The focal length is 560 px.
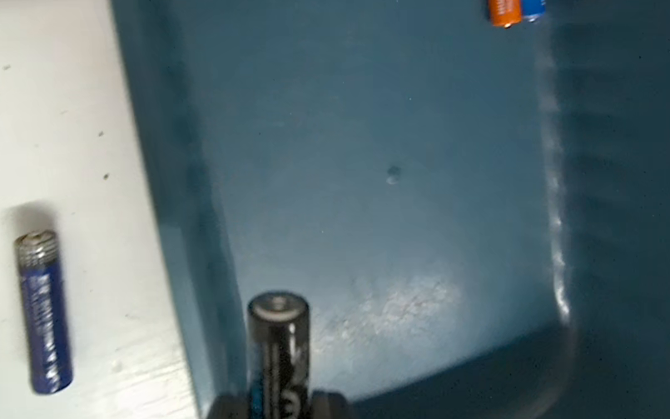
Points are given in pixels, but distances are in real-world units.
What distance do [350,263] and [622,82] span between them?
11.2 centimetres

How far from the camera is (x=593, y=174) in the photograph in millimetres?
224

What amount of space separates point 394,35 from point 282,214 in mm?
72

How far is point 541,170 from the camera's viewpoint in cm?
23.0

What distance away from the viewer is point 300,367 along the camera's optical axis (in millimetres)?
84

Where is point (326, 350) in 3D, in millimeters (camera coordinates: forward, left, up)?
(223, 4, -47)

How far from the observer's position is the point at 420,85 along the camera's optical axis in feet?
0.668

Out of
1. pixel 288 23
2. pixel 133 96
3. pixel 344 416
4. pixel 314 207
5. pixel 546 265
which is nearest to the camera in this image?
pixel 344 416

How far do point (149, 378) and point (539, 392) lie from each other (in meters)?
0.158

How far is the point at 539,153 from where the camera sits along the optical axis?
227 millimetres

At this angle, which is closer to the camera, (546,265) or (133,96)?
(133,96)

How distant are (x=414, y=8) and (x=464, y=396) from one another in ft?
0.485

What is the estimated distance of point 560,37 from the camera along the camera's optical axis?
20.9 centimetres

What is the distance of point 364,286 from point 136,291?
0.083 m

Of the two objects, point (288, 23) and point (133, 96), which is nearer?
point (133, 96)

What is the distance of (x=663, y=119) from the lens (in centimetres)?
18.9

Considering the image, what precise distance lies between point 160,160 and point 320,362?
0.397 feet

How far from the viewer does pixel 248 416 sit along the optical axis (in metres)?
0.088

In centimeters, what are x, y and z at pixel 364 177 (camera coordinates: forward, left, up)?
(20.8, -1.0, 1.2)

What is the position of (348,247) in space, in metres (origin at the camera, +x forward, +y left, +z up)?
(0.213, -0.004, -0.012)

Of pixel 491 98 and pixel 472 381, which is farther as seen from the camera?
pixel 472 381

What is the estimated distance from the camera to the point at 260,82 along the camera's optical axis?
186mm

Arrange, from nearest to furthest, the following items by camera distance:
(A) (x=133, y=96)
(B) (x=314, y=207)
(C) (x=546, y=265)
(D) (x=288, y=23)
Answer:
(A) (x=133, y=96) < (D) (x=288, y=23) < (B) (x=314, y=207) < (C) (x=546, y=265)
